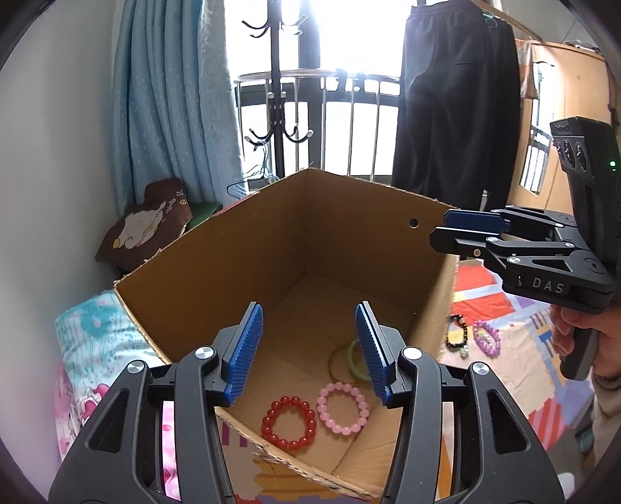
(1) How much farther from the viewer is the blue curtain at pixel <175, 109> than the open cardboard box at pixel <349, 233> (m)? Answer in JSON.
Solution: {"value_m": 0.293}
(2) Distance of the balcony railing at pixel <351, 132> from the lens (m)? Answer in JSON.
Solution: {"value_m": 1.002}
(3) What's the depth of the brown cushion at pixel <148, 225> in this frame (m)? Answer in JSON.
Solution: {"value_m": 0.724}
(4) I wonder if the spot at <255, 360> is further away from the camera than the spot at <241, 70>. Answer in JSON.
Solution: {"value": false}
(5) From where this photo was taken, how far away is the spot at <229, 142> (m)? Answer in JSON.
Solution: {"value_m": 0.823}
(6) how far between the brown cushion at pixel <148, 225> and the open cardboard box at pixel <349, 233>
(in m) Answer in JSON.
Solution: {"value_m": 0.732}
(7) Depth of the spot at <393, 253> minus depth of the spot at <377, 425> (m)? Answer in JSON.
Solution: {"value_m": 0.173}
